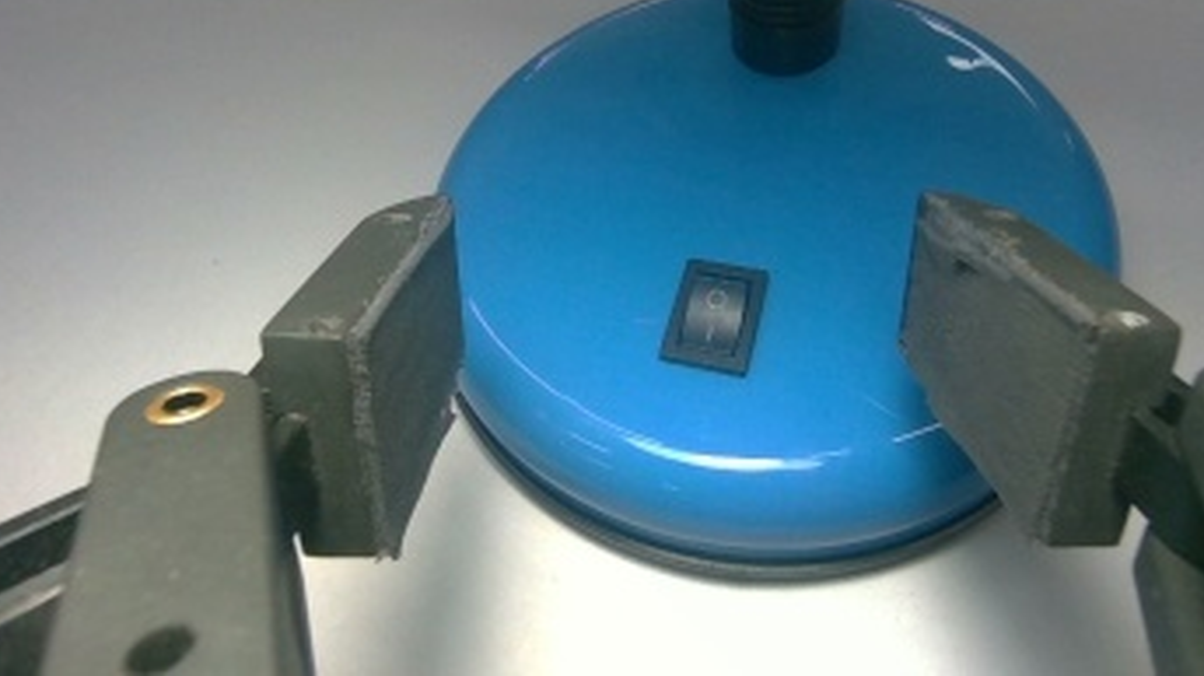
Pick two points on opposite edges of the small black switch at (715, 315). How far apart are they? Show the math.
Actual span ≈ 1.5 cm
Edges: (674, 307), (756, 324)
Span in pixels = √((756 - 674)² + (324 - 307)²) = 84 px
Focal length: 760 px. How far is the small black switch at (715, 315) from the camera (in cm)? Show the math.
Distance from the camera = focal length · actual span / span in pixels = 760 · 1.5 / 84 = 13.6 cm
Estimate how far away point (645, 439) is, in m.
0.13
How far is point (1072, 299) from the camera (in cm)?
7.4
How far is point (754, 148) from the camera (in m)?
0.16
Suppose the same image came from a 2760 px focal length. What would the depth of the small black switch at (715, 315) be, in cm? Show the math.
Distance from the camera = focal length · actual span / span in pixels = 2760 · 1.5 / 84 = 49.3 cm
